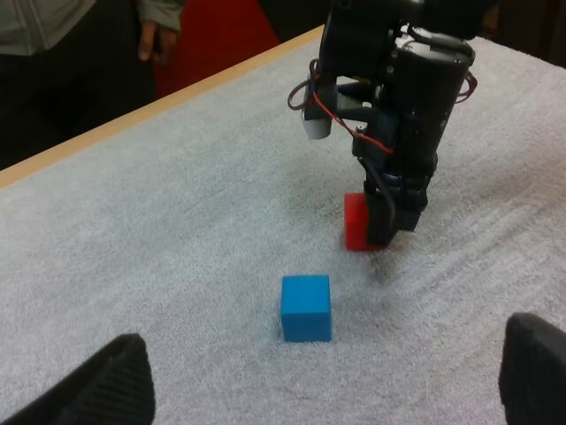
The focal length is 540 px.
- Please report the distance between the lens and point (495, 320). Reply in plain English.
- The depth is 44.3 centimeters.
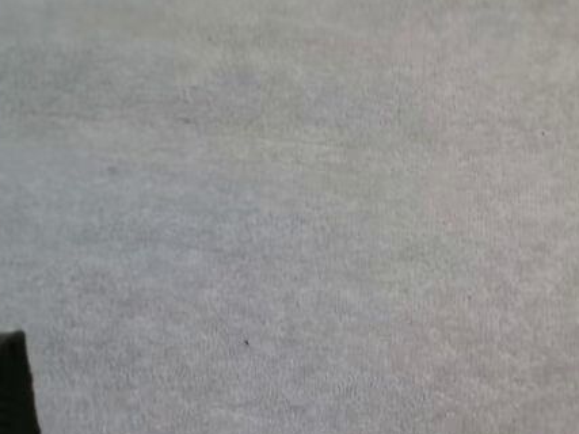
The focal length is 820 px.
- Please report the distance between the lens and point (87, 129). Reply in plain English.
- The depth is 48.0 centimeters.
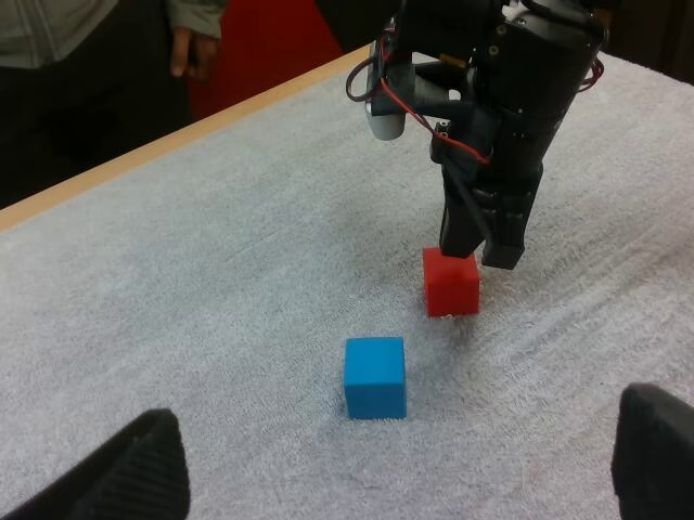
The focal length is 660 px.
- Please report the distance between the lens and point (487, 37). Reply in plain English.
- The depth is 34.1 centimeters.
